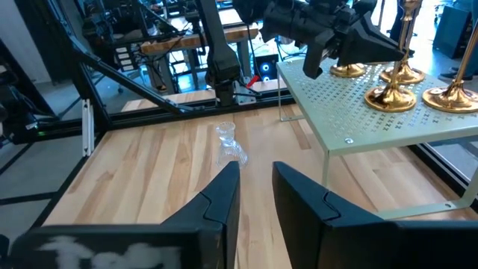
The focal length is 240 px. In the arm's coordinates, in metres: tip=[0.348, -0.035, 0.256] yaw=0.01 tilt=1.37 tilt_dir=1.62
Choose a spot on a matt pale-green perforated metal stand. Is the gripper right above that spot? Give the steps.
Matt pale-green perforated metal stand: pixel (373, 122)
Spot straight below the gripper: below the image
Gap right in the image ~ 0.153 m
Gap up in the image ~ 0.196 m
Image right, in the arm's axes = (cos(yaw), sin(yaw)) = (cos(0.01), sin(0.01)) = (1.000, 0.010)
Image up, in the arm's axes = (-sin(yaw), cos(yaw)) = (-0.010, 1.000)
Move = gap right * image right + gap up * image up = 0.153 * (1.000, 0.010) + 0.196 * (-0.010, 1.000) = (0.151, 0.198) m
New position = tip + move = (0.348, -0.035) + (0.151, 0.198) = (0.499, 0.163) m
Length of the move = sqrt(0.151**2 + 0.198**2) = 0.249 m
Lined up (within 0.02 m)? 0.249 >= 0.02, so no
